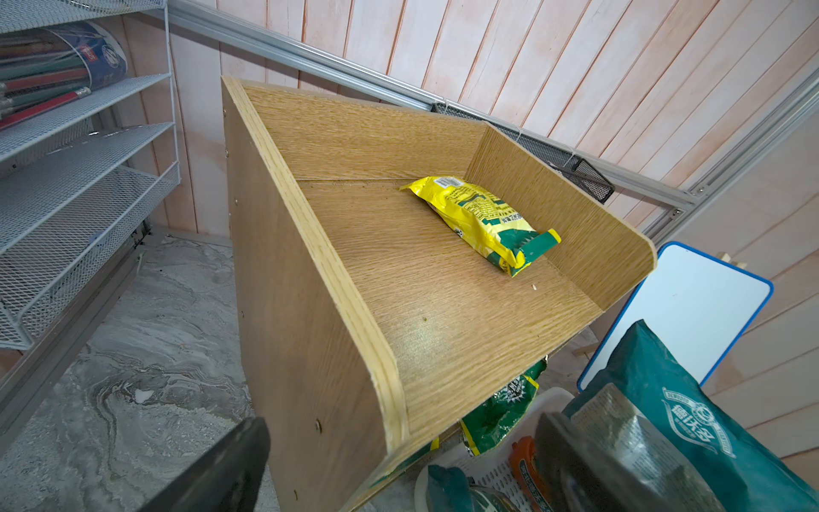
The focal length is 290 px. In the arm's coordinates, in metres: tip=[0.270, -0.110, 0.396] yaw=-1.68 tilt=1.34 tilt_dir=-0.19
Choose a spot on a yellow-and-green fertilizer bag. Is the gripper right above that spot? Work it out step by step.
Yellow-and-green fertilizer bag: at (479, 216)
Where the gripper would land: (402, 424)
Error right in the picture ≈ 0.088 m
Error up in the picture ≈ 0.201 m
Picture right, in the arm's axes = (cos(yaw), sin(yaw)) = (cos(-1.68), sin(-1.68)) = (-0.109, -0.994)
Picture up, in the arm's axes = (-sin(yaw), cos(yaw)) = (0.994, -0.109)
Move = error right · picture right + error up · picture up = 0.088 · (-0.109, -0.994) + 0.201 · (0.994, -0.109) = (0.190, -0.109) m
Target = tip + move = (0.270, -0.110) + (0.190, -0.109) = (0.460, -0.219) m
Distance to move = √(0.190² + (-0.109)²) = 0.219 m
Lined up (within 0.02 m)? 0.219 ≥ 0.02, so no
